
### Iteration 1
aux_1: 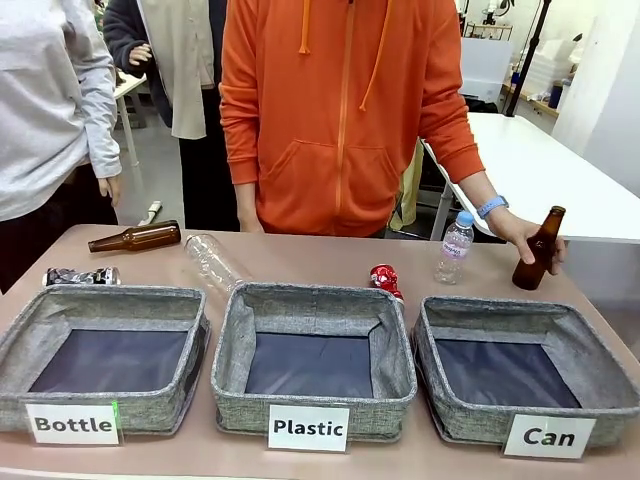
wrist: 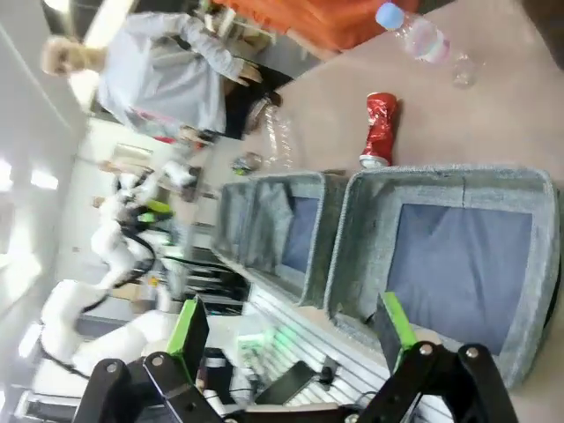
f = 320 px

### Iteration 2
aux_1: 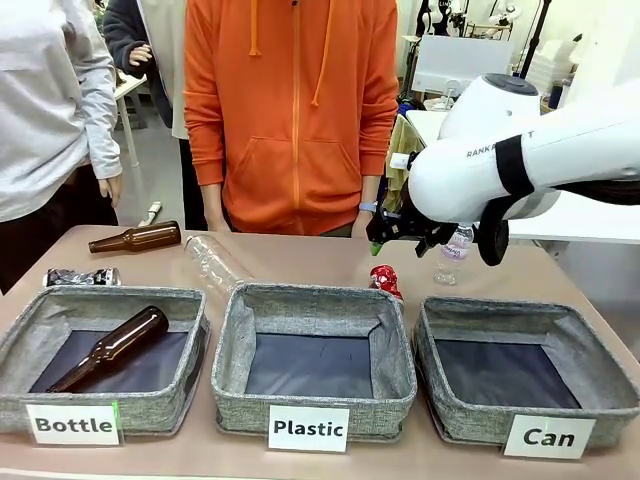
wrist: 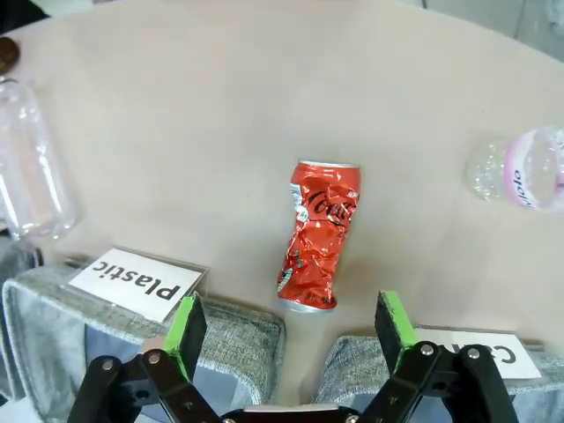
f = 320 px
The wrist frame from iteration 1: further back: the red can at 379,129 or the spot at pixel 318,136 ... The spot at pixel 318,136.
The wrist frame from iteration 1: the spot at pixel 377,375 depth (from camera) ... 23.4 in.
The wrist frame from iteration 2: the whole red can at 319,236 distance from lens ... 9.9 in.
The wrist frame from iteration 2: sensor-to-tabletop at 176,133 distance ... 11.7 in.
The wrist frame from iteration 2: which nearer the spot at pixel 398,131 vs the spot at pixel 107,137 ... The spot at pixel 398,131.
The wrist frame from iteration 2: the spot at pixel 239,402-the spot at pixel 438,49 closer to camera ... The spot at pixel 438,49.
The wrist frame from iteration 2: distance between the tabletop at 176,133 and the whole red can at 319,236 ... 6.8 in.
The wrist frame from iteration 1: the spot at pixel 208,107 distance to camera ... 44.1 in.
